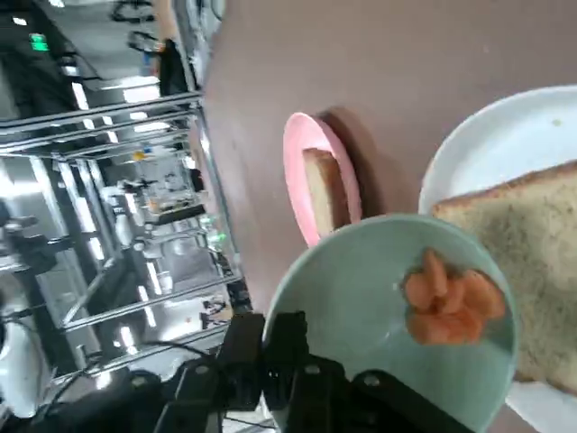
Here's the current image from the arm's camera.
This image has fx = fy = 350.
estimated 3D distance, point 161,271 to point 59,201:
1.82 m.
the white plate seen at 505,144 depth from viewpoint:
0.19 m.
lens-to-point 449,69 distance:
0.22 m.
far object point 161,271 vs point 548,409:
Point 161,271.
distance camera to point 557,116:
0.16 m.
camera depth of point 62,92:
4.80 m.
